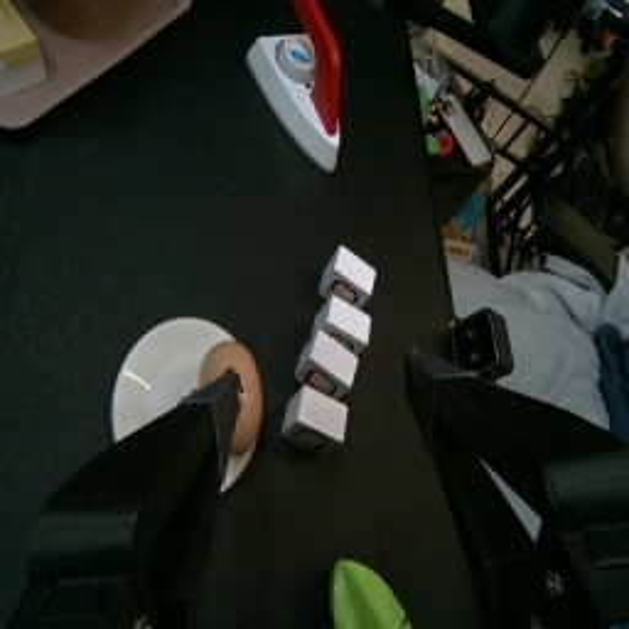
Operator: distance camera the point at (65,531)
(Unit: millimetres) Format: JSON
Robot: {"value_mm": 69}
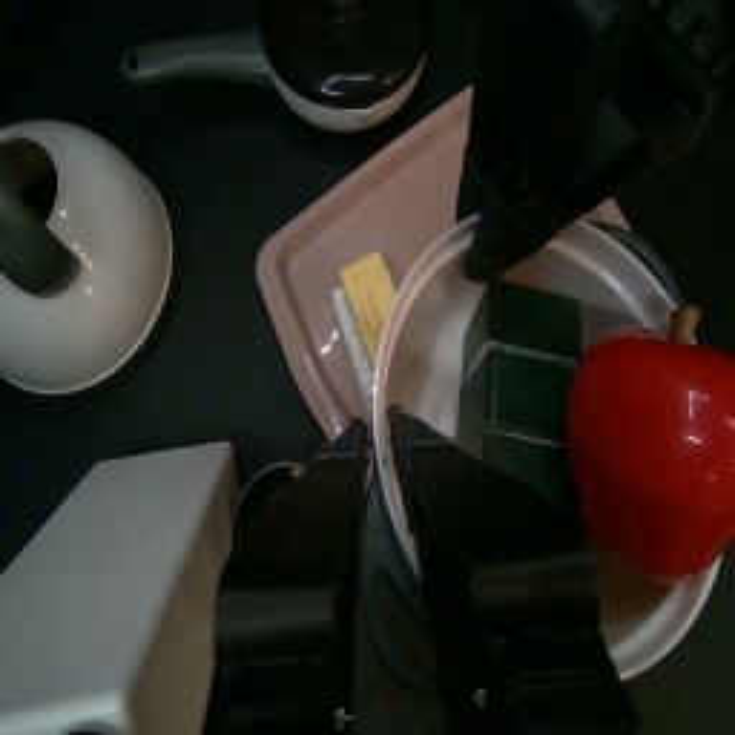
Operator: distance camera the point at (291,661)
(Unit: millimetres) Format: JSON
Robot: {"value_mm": 69}
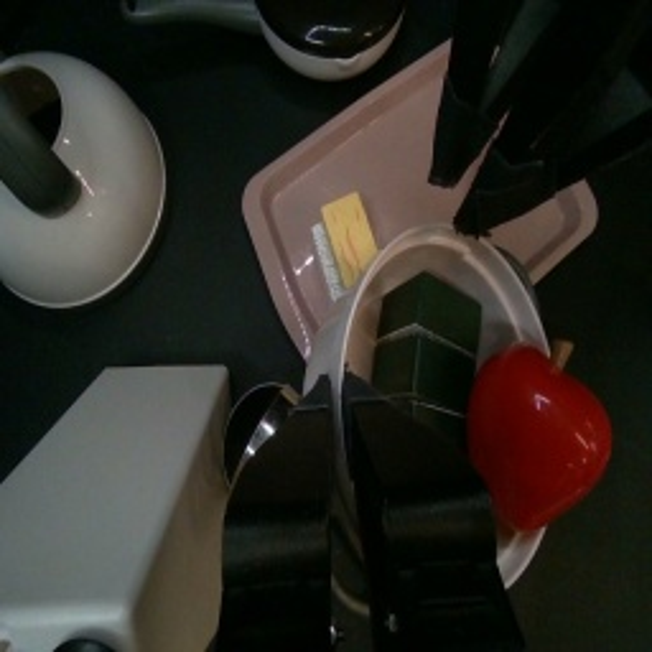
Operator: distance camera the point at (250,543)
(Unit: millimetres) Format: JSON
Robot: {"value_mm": 70}
